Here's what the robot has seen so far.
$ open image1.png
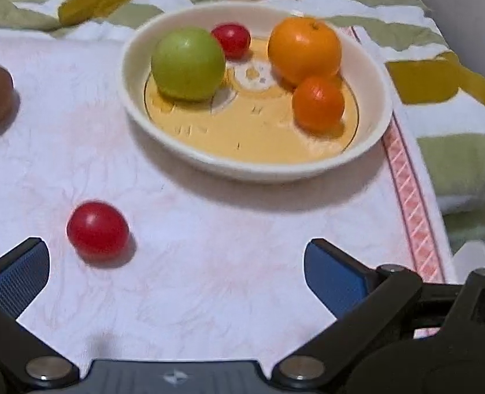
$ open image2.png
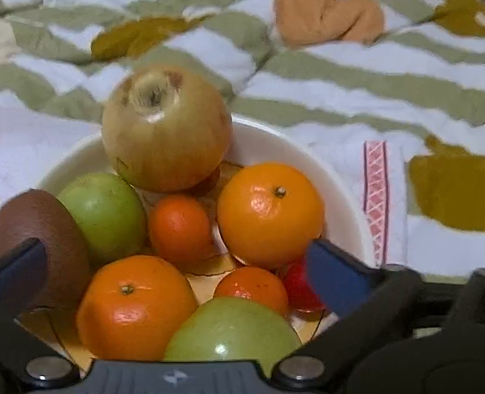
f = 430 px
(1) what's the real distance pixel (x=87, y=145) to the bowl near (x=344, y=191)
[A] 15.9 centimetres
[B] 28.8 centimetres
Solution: [A] 15.9 centimetres
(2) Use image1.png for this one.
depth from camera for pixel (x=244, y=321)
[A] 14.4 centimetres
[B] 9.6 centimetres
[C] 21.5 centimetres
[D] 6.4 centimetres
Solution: [C] 21.5 centimetres
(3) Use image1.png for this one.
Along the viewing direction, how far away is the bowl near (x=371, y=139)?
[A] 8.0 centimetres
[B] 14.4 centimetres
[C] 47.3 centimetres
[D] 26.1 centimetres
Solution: [D] 26.1 centimetres
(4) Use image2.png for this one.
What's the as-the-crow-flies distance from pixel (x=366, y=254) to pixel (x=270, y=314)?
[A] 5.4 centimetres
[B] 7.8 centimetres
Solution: [B] 7.8 centimetres
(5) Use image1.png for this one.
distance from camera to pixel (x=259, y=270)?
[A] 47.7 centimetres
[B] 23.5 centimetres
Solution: [B] 23.5 centimetres
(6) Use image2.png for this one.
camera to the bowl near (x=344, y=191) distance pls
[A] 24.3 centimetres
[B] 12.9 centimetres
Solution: [A] 24.3 centimetres
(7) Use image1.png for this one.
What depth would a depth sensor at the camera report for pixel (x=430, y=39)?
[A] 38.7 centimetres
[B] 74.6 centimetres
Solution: [B] 74.6 centimetres
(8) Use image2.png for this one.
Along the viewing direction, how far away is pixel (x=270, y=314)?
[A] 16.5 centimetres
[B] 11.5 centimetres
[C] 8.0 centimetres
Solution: [A] 16.5 centimetres
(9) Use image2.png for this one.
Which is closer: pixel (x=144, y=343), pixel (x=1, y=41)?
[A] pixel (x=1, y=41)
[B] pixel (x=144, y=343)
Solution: [B] pixel (x=144, y=343)
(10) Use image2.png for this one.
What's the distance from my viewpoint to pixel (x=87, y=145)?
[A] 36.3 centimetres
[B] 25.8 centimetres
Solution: [B] 25.8 centimetres
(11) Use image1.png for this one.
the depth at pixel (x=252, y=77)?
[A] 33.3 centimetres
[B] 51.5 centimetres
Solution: [A] 33.3 centimetres
